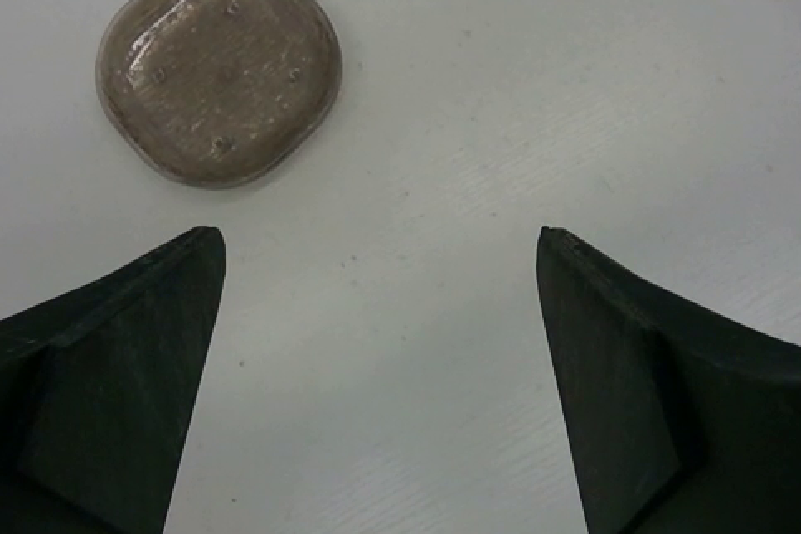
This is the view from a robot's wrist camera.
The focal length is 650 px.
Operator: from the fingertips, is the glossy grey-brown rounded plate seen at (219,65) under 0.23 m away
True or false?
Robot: False.
